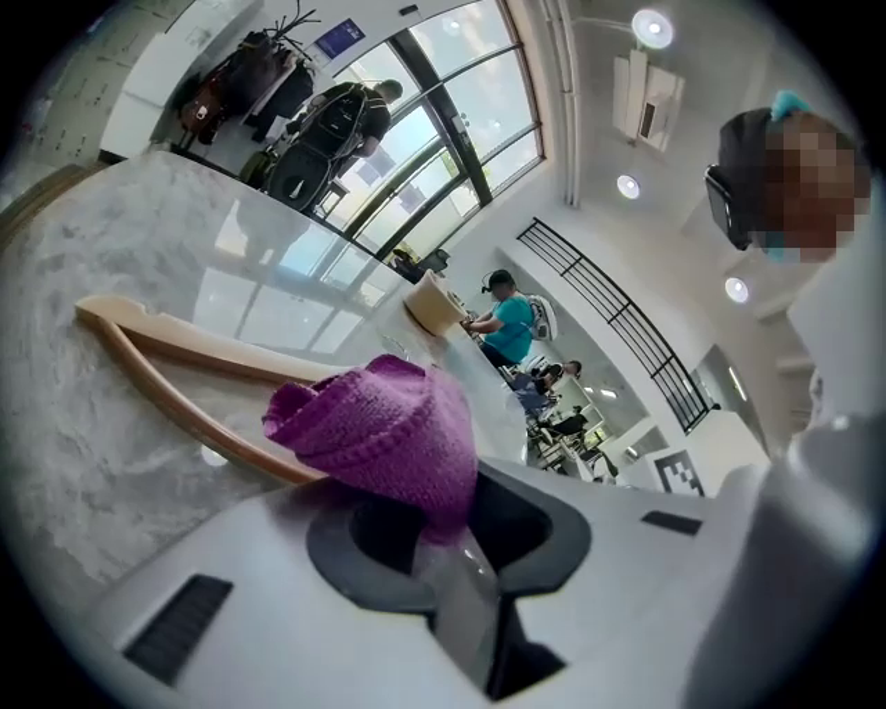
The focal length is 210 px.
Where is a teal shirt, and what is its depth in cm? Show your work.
Position in the image: (512, 341)
Opposite edges: (504, 354), (520, 297)
Span in the image = √((520 − 504)² + (354 − 297)²) = 59 px
Actual span ≈ 52.8 cm
Depth = focal length × actual span / span in the image = 210 × 52.8 / 59 = 187.9 cm
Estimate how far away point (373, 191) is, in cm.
263.7
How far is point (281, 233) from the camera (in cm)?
25.2
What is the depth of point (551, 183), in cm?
381.3
